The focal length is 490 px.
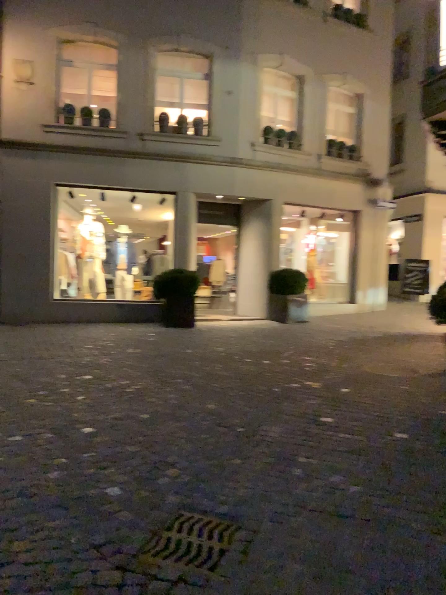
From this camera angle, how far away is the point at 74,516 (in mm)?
2572

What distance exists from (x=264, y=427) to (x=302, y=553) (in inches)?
66.8

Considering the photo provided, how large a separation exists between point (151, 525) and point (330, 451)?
5.00ft

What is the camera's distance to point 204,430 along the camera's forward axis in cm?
392

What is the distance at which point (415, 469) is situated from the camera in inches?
127

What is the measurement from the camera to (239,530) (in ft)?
8.26

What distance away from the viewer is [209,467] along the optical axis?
3.26 metres

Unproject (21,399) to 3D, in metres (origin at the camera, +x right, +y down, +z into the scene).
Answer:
(-1.77, 0.95, 4.32)

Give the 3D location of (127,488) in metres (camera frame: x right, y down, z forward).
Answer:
(-0.56, 1.17, 2.92)

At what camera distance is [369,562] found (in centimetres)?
223

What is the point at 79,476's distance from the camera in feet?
9.91

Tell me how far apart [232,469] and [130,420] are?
1.16m

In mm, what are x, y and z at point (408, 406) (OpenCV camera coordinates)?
(1725, 1068, 4547)

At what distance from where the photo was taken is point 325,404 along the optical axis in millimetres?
4598

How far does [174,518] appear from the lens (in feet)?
8.60
